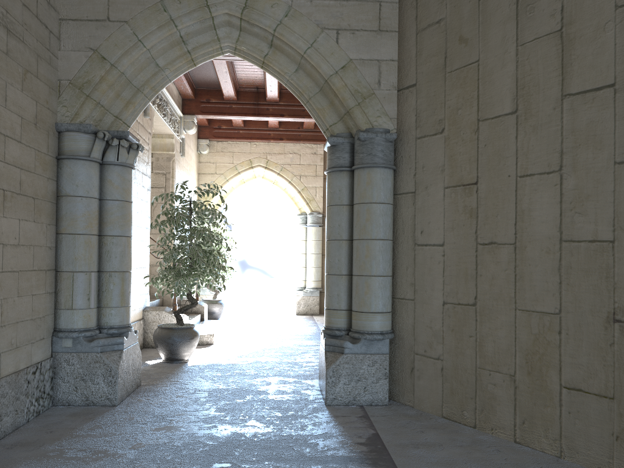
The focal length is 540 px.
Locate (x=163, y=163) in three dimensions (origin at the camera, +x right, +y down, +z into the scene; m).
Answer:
(-1.96, -1.26, 7.08)

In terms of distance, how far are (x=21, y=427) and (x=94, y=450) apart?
614 mm

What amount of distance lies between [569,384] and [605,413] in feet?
0.63

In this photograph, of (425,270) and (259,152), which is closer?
(425,270)

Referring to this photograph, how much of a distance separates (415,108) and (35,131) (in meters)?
2.26

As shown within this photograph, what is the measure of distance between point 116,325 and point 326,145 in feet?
6.01

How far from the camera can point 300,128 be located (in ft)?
29.9

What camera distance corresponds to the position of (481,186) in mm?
2960

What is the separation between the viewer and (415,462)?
245 centimetres

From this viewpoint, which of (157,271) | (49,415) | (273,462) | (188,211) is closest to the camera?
(273,462)

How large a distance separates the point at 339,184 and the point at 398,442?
5.52ft

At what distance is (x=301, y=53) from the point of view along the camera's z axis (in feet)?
11.3

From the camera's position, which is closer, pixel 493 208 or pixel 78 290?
pixel 493 208

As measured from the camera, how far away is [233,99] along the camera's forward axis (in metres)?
7.51

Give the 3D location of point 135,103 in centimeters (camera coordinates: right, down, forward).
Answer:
(-115, -102, 353)

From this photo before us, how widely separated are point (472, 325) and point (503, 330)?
205mm

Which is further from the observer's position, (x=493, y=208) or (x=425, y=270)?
(x=425, y=270)

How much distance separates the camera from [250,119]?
7.70 metres

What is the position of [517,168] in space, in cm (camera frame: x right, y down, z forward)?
(105, -47, 277)

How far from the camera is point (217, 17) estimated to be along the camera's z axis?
11.4 ft

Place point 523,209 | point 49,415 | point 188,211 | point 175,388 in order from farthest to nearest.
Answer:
1. point 188,211
2. point 175,388
3. point 49,415
4. point 523,209

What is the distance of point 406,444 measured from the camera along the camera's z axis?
2701mm

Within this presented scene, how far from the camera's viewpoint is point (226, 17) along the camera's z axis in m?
3.47
